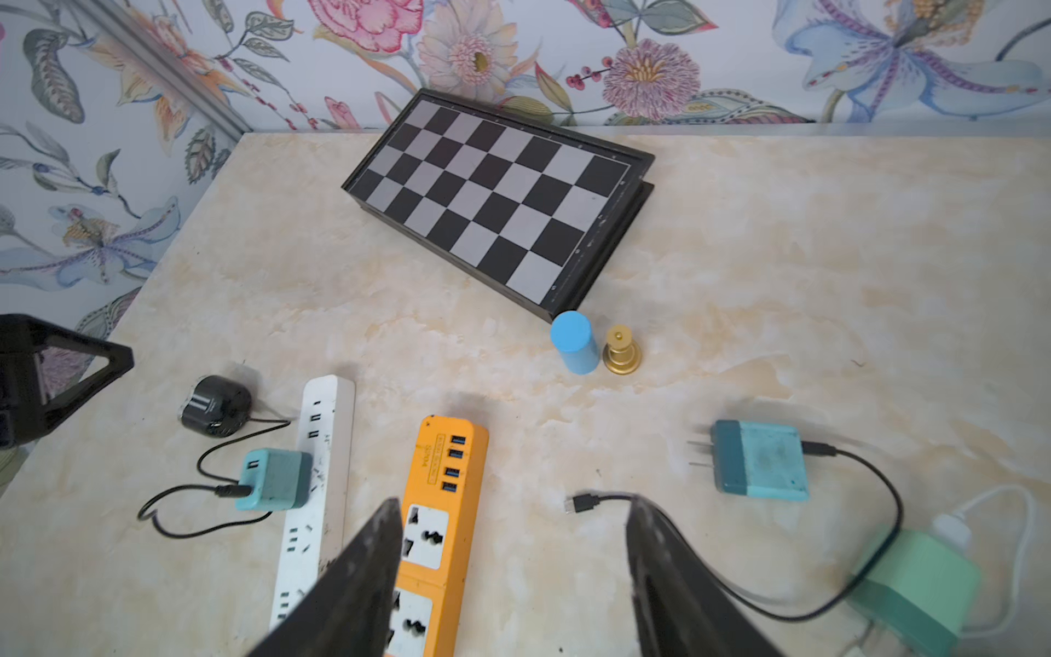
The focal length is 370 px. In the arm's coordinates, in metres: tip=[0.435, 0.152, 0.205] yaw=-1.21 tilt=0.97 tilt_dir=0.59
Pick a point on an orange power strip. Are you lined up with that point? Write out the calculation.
Orange power strip: at (449, 484)
Spot straight below the gripper: (597, 519)
Gap right in the image ≈ -0.105 m
Gap up in the image ≈ 0.019 m
Image right, in the arm's axes = (cos(yaw), sin(yaw)) = (cos(-1.21), sin(-1.21)) = (0.353, -0.936)
Image up, in the arm's axes = (-sin(yaw), cos(yaw)) = (0.936, 0.353)
Move = gap right × image right + gap up × image up = -0.105 × (0.353, -0.936) + 0.019 × (0.936, 0.353) = (-0.019, 0.105) m
Goal = tip + move = (0.435, 0.152) + (-0.019, 0.105) = (0.416, 0.257) m
Distance to move = √((-0.019)² + 0.105²) = 0.107 m
Lined up (within 0.02 m)? 0.107 ≥ 0.02, so no
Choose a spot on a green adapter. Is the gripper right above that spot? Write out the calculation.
Green adapter: at (916, 585)
Spot straight below the gripper: (597, 519)
Gap right in the image ≈ 0.149 m
Gap up in the image ≈ -0.023 m
Image right, in the arm's axes = (cos(yaw), sin(yaw)) = (cos(-1.21), sin(-1.21)) = (0.353, -0.936)
Image up, in the arm's axes = (-sin(yaw), cos(yaw)) = (0.936, 0.353)
Move = gap right × image right + gap up × image up = 0.149 × (0.353, -0.936) + (-0.023) × (0.936, 0.353) = (0.031, -0.148) m
Goal = tip + move = (0.435, 0.152) + (0.031, -0.148) = (0.466, 0.004) m
Distance to move = √(0.031² + (-0.148)²) = 0.151 m
Lined up (within 0.02 m)? 0.151 ≥ 0.02, so no
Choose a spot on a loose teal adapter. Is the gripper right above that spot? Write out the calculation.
Loose teal adapter: at (758, 461)
Spot straight below the gripper: (597, 519)
Gap right in the image ≈ 0.102 m
Gap up in the image ≈ 0.030 m
Image right, in the arm's axes = (cos(yaw), sin(yaw)) = (cos(-1.21), sin(-1.21)) = (0.353, -0.936)
Image up, in the arm's axes = (-sin(yaw), cos(yaw)) = (0.936, 0.353)
Move = gap right × image right + gap up × image up = 0.102 × (0.353, -0.936) + 0.030 × (0.936, 0.353) = (0.064, -0.085) m
Goal = tip + move = (0.435, 0.152) + (0.064, -0.085) = (0.499, 0.067) m
Distance to move = √(0.064² + (-0.085)²) = 0.106 m
Lined up (within 0.02 m)? 0.106 ≥ 0.02, so no
